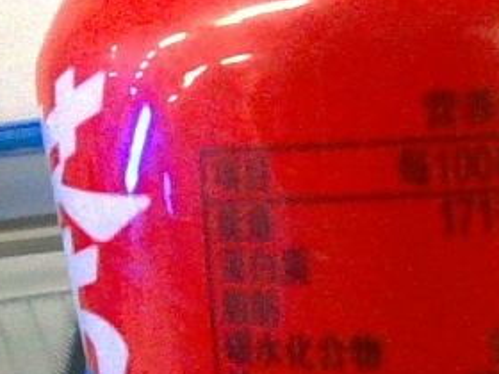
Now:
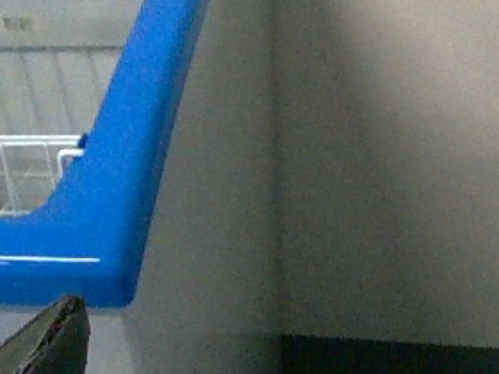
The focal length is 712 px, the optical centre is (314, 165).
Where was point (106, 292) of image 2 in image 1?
out of view
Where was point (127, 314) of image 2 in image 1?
out of view
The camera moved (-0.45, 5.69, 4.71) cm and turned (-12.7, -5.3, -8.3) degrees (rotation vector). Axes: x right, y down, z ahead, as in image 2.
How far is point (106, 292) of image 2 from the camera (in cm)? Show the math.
In image 1: out of view, so can't triangulate
Depth ≈ 28.7 cm
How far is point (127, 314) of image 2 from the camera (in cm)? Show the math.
In image 1: out of view, so can't triangulate
Depth ≈ 30.0 cm
